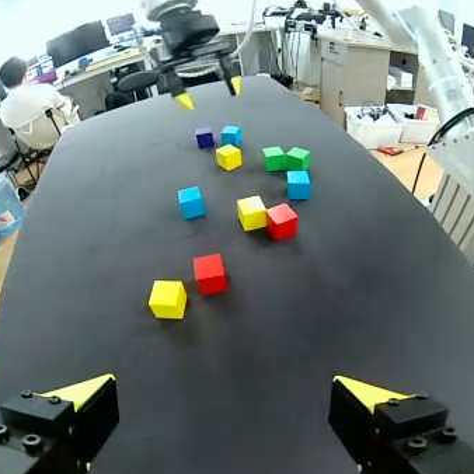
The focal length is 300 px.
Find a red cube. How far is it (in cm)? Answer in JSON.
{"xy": [211, 274], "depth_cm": 31.2}
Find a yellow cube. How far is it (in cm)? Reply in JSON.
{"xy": [170, 295], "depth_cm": 30.2}
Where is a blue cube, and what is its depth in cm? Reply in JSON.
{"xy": [191, 202], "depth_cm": 39.3}
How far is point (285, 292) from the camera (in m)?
0.320
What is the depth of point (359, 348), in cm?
26.7
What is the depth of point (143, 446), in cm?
23.5
